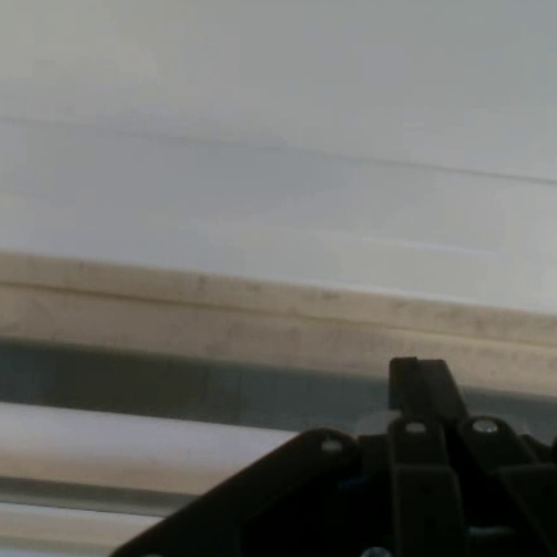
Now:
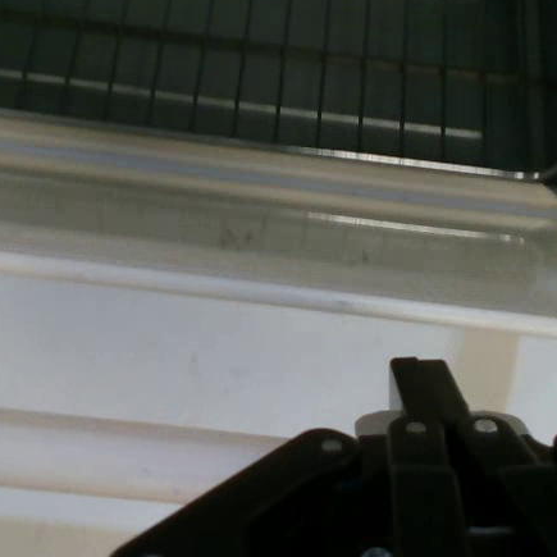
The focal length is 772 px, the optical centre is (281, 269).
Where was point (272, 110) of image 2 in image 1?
hidden
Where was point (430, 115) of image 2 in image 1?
hidden
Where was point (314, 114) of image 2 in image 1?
hidden
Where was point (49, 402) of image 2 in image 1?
out of view
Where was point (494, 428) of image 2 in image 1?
on the gripper
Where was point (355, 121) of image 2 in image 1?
hidden
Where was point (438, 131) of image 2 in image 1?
hidden
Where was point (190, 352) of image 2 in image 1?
out of view
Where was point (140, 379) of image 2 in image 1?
out of view
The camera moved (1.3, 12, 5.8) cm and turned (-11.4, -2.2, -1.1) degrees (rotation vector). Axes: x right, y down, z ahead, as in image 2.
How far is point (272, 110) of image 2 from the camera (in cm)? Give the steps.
Match in image 1: hidden, so can't triangulate
Estimated depth ~ 44.9 cm
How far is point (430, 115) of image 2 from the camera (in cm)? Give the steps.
Match in image 1: hidden, so can't triangulate
Estimated depth ~ 45.9 cm
